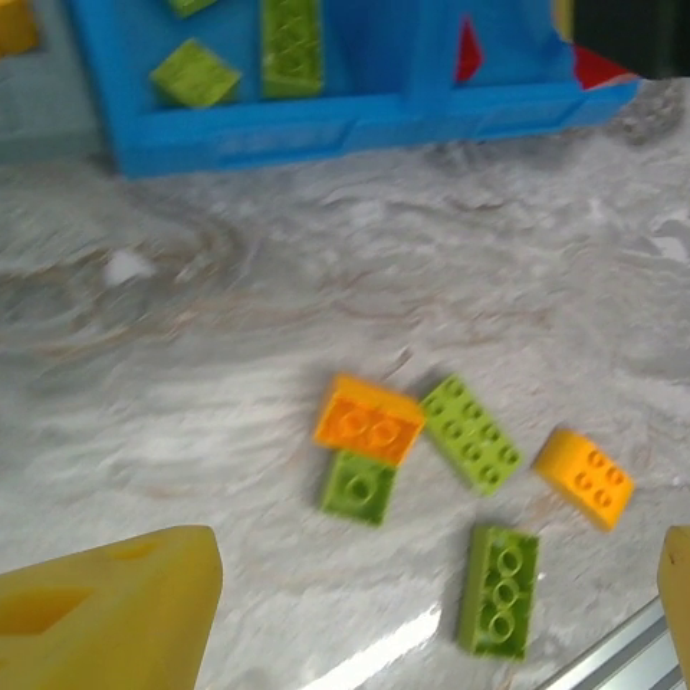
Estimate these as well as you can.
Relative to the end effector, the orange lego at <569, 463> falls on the right.
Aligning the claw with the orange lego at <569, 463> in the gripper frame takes 7.7 cm to the right and 13.2 cm down.
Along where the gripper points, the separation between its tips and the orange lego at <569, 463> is 20.0 cm.
